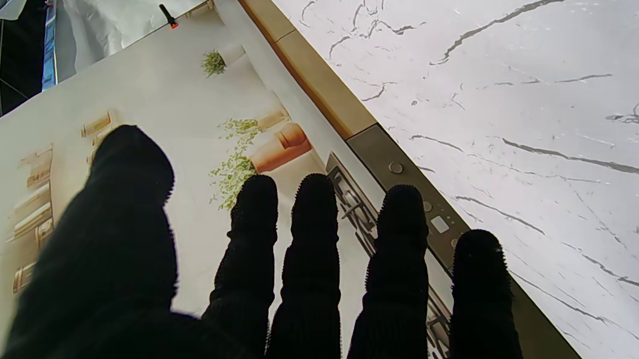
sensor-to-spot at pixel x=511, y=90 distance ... 0.21 m
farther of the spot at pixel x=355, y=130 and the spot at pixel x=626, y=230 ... The spot at pixel x=355, y=130
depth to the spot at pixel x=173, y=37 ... 1.06 m
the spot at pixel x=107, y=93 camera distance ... 1.00 m
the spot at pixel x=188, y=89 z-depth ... 0.91 m
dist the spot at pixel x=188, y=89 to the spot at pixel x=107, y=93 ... 0.30 m
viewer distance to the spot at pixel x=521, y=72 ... 0.20 m
